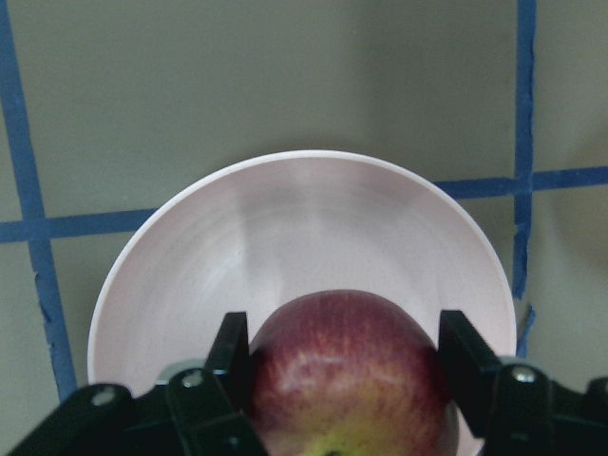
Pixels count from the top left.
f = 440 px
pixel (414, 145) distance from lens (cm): 22.1
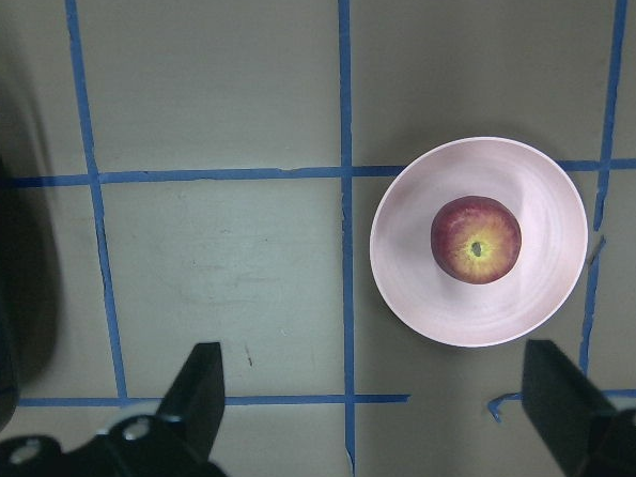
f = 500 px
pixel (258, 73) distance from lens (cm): 45.0
